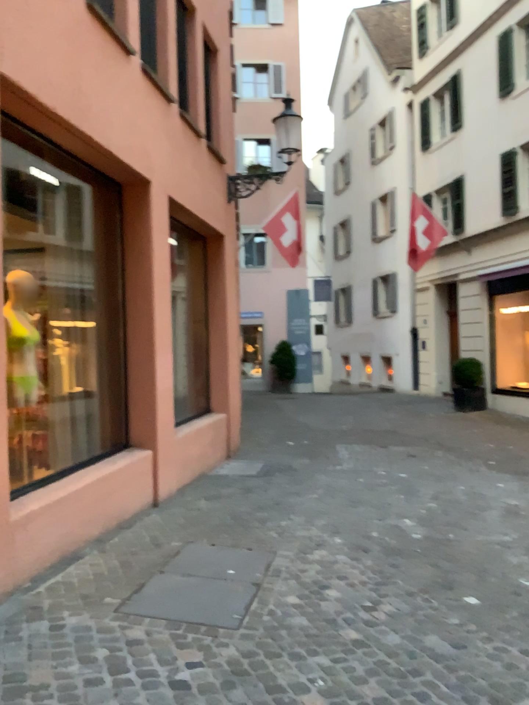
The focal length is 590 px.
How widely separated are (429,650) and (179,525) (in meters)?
2.25

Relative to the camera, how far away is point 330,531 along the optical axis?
15.6 ft

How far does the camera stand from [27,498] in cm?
351

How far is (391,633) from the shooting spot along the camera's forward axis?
316 centimetres

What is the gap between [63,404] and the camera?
15.7 ft

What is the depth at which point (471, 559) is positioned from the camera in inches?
171

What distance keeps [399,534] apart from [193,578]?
6.08 ft

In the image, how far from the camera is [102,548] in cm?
415

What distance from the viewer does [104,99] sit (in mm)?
4859

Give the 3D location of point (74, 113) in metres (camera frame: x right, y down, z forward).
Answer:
(-1.37, -1.68, 4.28)

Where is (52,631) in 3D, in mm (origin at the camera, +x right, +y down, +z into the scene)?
(-1058, 1433, 2963)

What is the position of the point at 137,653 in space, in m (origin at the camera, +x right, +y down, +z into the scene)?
(-0.59, 1.45, 2.78)

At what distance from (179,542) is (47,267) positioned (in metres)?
2.35

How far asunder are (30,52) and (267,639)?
3.71 meters

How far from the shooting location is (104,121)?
4.80 meters

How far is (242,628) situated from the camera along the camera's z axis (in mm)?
3109
